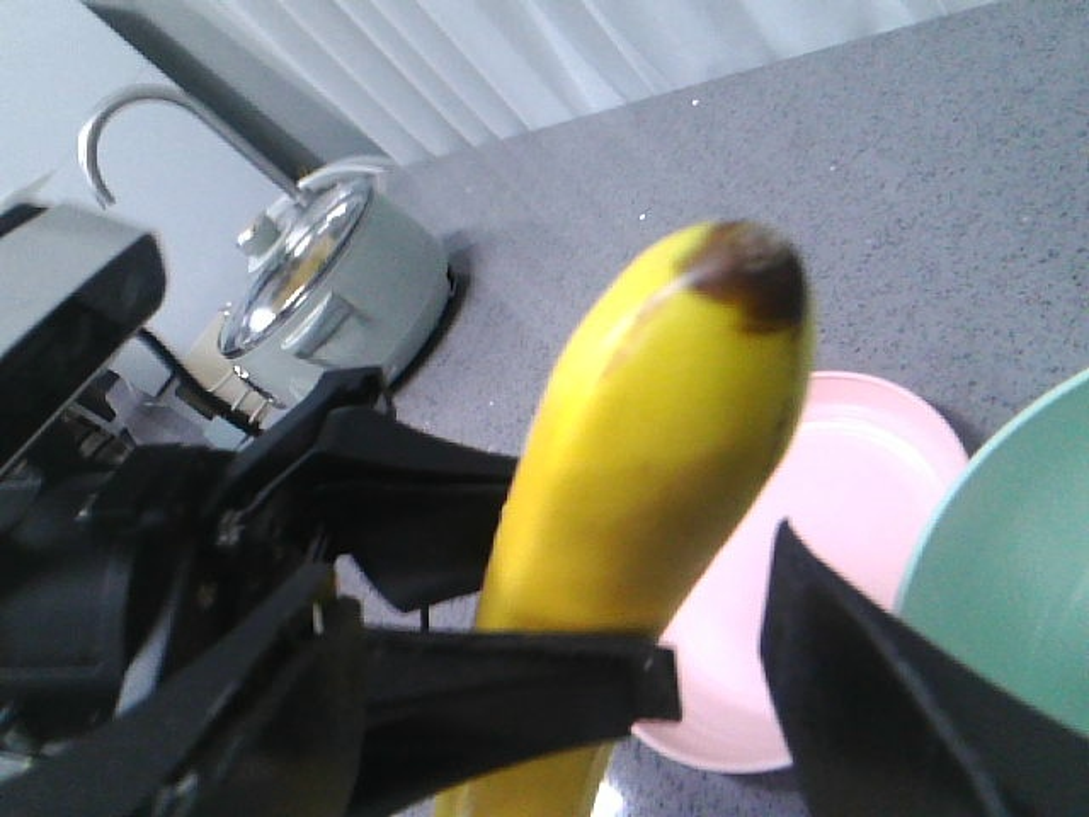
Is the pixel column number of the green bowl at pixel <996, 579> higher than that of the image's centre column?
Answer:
Yes.
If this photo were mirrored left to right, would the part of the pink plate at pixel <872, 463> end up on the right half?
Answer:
No.
